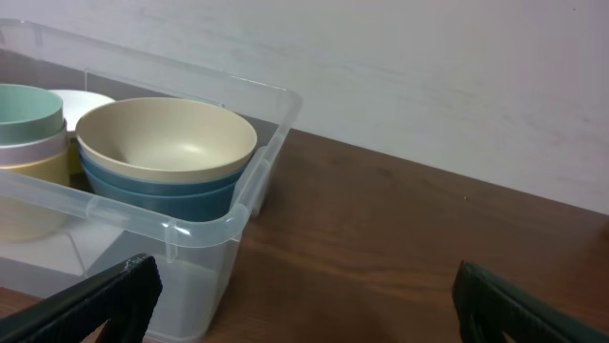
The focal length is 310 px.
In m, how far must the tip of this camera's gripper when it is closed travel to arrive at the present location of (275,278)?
0.219

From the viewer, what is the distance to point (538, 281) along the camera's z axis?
38.2cm

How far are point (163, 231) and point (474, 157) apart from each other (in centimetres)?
58.5

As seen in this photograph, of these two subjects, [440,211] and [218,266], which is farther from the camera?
[440,211]

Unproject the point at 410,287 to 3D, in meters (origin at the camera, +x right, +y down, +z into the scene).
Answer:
(0.116, 0.125, 0.328)

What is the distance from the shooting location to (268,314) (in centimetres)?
26.6

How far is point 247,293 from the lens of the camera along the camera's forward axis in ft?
0.916

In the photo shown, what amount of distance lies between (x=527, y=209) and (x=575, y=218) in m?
0.094

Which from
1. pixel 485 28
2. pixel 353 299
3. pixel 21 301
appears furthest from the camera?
pixel 485 28

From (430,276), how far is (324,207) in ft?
0.502

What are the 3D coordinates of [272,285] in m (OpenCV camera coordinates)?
(-0.028, 0.109, 0.293)

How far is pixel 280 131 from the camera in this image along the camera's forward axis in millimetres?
267

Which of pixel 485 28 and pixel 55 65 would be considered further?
pixel 485 28

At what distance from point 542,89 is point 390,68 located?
25.0 cm

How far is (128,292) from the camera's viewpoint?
0.083 meters

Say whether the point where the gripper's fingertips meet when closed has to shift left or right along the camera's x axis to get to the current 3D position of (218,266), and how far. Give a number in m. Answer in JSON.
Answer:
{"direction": "left", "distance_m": 0.049}

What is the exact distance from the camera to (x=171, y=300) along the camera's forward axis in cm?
19.4

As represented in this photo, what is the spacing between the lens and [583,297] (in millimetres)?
374

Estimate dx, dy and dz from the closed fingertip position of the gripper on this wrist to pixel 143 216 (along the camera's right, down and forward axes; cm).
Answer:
(-7.8, -1.2, 5.7)

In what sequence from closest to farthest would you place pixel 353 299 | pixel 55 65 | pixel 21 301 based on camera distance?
pixel 21 301
pixel 353 299
pixel 55 65

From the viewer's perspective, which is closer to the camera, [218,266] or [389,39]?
[218,266]

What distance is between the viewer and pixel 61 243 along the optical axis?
7.10 inches

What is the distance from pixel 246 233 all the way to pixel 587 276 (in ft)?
1.495

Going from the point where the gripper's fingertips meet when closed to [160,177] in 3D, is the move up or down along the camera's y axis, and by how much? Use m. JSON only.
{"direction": "up", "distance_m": 0.029}

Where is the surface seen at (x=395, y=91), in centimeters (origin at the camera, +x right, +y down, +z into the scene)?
(16.5, -13.8, 54.3)

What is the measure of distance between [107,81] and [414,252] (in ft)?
1.482

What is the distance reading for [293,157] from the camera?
52.1 cm
